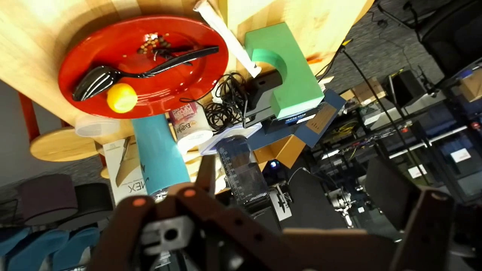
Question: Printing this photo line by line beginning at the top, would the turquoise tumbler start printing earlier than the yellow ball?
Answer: No.

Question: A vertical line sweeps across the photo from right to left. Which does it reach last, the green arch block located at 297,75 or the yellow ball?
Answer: The yellow ball.

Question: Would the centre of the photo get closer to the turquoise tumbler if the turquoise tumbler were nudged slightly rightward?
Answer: Yes.

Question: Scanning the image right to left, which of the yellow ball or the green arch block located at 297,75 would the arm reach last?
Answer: The yellow ball.

